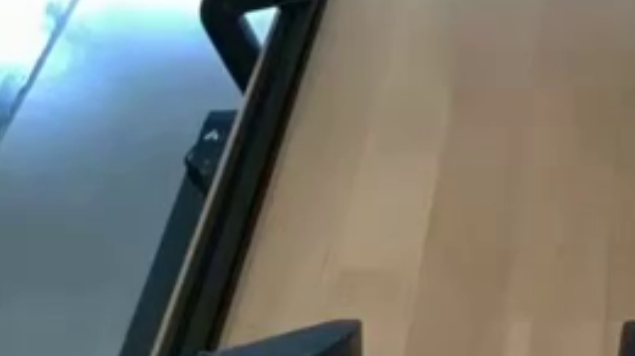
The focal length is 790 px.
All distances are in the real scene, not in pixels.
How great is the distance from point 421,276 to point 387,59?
0.174 metres

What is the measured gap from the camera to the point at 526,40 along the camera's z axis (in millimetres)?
495

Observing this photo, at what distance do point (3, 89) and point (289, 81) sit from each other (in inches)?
65.29

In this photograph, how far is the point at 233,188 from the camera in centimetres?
47.3

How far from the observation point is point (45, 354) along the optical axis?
1.467 m

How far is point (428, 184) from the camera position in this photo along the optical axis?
0.447 metres

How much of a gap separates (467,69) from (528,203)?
0.115m

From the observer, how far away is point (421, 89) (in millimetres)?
496

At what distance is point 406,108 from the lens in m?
0.490

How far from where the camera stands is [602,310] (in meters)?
0.362

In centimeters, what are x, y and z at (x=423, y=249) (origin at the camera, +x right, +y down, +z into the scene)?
(5.8, 3.9, 42.0)

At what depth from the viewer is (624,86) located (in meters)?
0.444

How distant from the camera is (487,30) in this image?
1.678 ft

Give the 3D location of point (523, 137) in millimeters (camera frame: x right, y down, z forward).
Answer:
(119, -23, 445)

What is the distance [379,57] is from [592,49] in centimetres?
13.8

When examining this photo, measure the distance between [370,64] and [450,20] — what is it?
62 millimetres

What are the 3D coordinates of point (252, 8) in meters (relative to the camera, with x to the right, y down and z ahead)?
(-0.042, -0.116, 0.563)

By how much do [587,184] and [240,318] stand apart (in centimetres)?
20.0
